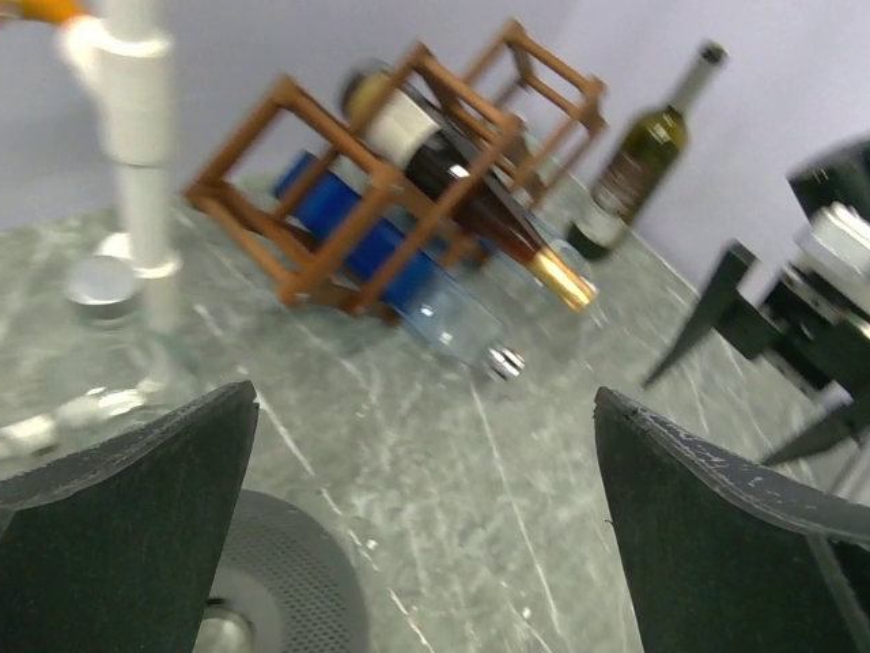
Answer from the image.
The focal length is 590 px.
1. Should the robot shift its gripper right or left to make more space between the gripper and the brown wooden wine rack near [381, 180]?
Right
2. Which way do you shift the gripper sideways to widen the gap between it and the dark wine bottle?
Left
